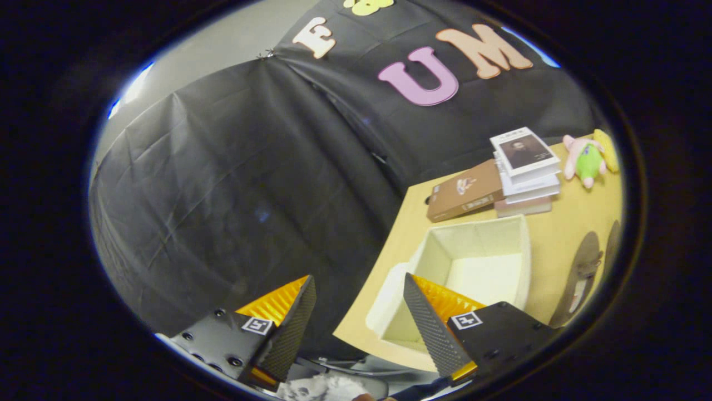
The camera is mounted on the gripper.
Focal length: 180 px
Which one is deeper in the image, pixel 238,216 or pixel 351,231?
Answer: pixel 351,231
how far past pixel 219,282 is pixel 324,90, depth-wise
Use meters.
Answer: roughly 0.361 meters
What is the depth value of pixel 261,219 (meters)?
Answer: roughly 0.562 meters
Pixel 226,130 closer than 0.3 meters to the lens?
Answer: no
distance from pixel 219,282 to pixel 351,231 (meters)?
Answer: roughly 0.601 meters
